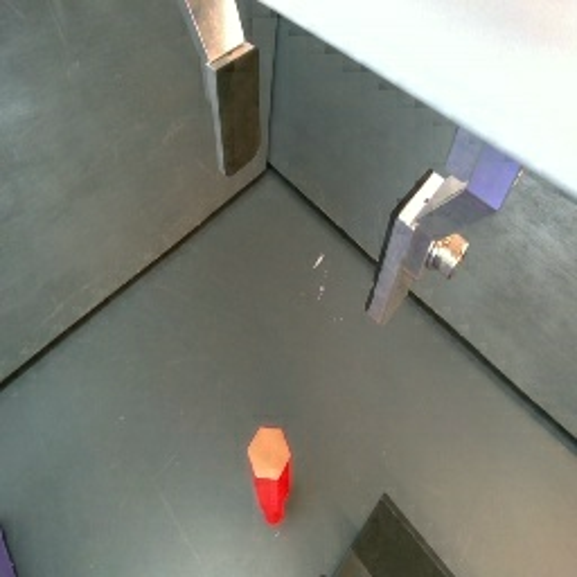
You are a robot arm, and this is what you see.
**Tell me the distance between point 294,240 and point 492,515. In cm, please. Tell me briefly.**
25.6 cm

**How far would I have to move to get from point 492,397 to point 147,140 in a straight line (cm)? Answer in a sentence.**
I'd say 37.3 cm.

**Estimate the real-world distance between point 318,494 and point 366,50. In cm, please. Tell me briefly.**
Roughly 24.9 cm in a straight line.

